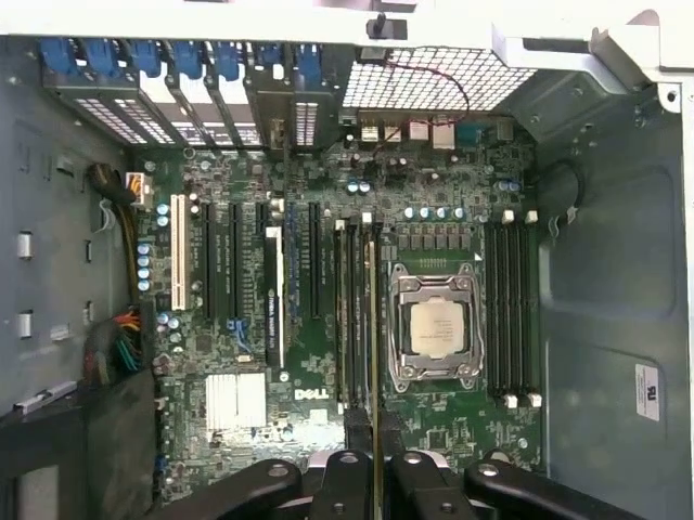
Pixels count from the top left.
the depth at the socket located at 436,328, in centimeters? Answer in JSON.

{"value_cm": 34.0}

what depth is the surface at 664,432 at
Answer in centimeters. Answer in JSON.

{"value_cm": 23.3}

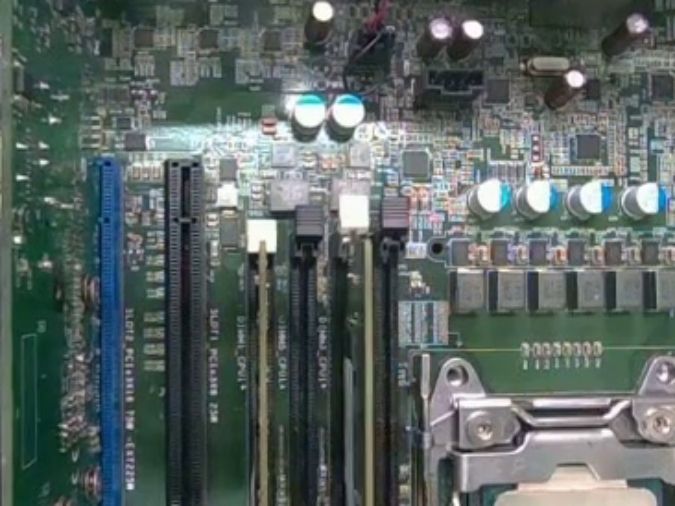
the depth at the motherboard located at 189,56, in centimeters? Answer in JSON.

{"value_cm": 18.3}

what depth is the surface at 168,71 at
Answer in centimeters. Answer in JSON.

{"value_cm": 18.2}

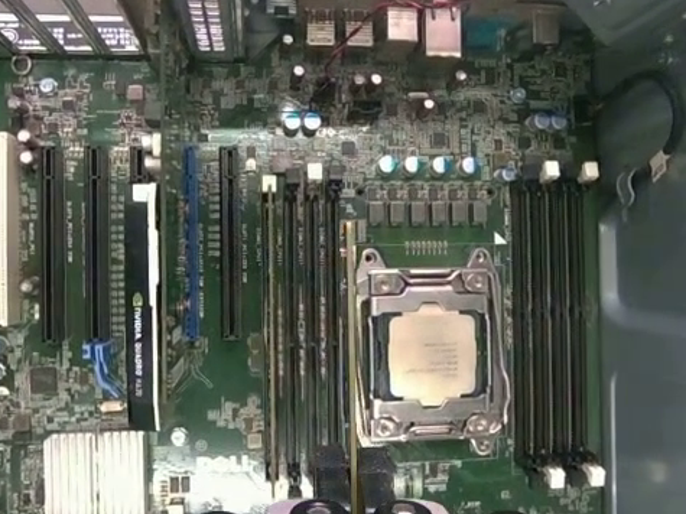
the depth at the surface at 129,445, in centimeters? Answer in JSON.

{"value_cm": 25.5}

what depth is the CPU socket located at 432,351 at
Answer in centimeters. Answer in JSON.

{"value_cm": 27.7}

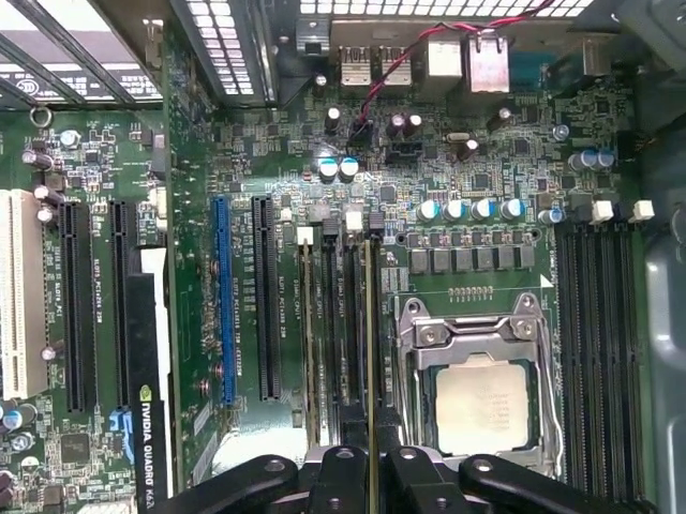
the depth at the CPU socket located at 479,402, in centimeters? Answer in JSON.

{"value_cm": 19.3}

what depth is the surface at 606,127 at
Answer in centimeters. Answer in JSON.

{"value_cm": 21.0}

